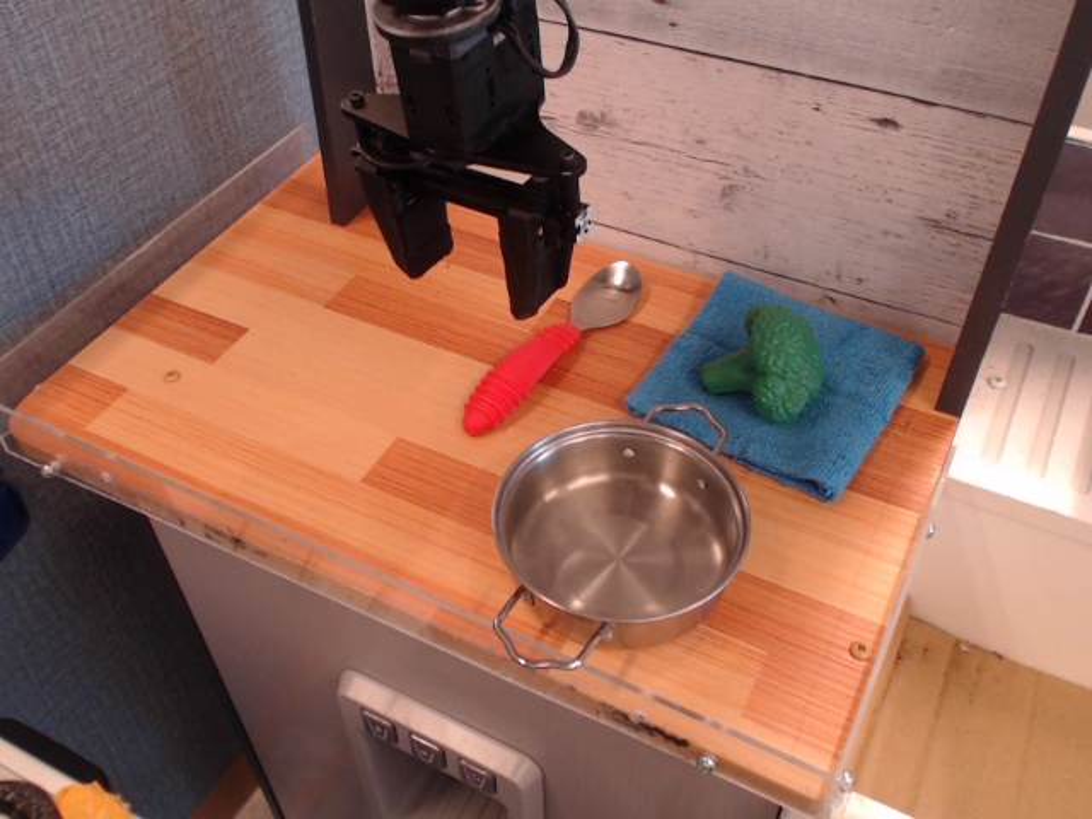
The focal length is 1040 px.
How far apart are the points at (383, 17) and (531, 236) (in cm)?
8.2
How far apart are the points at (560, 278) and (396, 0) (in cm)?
11.7
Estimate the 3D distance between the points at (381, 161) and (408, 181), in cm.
1.3
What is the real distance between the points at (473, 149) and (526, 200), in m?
0.024
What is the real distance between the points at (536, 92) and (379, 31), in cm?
6.4
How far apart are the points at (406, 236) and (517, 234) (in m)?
0.063
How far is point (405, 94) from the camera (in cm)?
34.4
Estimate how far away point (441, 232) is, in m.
0.414
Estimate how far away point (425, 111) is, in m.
0.343
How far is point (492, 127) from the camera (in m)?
0.349
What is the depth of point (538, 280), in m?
0.364
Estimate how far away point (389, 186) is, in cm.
37.8
